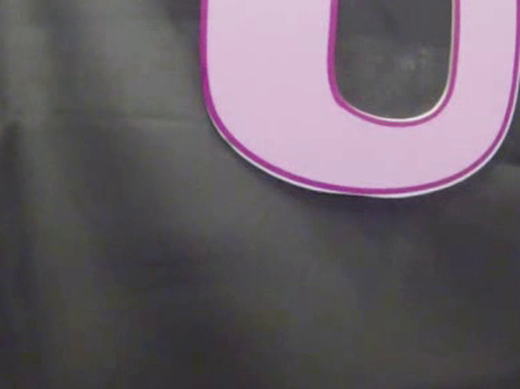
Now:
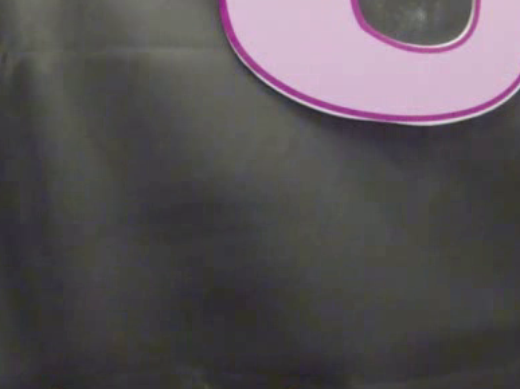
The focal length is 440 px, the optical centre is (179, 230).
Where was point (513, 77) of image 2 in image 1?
[483, 149]
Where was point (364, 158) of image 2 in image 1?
[332, 224]
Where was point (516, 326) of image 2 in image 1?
[477, 370]
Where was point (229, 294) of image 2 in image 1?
[210, 338]
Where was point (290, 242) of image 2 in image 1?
[266, 294]
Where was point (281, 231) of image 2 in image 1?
[257, 285]
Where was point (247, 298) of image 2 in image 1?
[226, 342]
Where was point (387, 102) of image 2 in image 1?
[354, 175]
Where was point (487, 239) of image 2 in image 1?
[445, 292]
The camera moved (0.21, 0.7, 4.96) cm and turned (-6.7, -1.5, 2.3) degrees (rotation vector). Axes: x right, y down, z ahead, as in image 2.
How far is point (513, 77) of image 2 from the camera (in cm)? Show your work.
Match in image 1: (483, 149)
Lens distortion: too large to triangulate
Depth by eye ≈ 23.8 cm
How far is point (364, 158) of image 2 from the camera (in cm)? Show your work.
Match in image 1: (332, 224)
Lens distortion: too large to triangulate
Depth by eye ≈ 28.7 cm
